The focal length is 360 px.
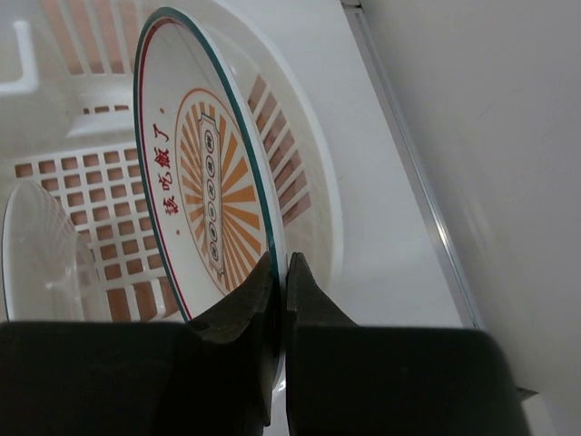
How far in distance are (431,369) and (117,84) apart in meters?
0.483

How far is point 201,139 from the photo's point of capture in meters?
0.197

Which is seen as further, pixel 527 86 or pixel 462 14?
pixel 462 14

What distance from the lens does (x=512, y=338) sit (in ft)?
1.665

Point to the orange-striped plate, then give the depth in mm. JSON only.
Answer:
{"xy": [213, 182], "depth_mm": 196}

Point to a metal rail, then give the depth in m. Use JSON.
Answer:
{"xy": [408, 173], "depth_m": 0.556}

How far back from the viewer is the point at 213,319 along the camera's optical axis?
3.12 inches

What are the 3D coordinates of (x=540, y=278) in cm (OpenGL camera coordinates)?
(31.1, -8.1, -45.3)

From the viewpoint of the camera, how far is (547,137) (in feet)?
1.349

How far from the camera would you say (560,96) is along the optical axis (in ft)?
1.282

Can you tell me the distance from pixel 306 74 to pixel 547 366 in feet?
1.729

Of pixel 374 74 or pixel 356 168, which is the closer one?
pixel 356 168

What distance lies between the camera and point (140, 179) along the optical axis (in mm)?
410

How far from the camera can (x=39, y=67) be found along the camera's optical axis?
32.2 cm

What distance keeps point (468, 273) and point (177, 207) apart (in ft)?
1.506

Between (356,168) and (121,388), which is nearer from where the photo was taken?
(121,388)

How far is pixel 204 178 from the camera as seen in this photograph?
205mm

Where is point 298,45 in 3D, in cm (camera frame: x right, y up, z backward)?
(0.0, 26.2, -54.8)

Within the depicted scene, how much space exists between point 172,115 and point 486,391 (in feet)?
0.720
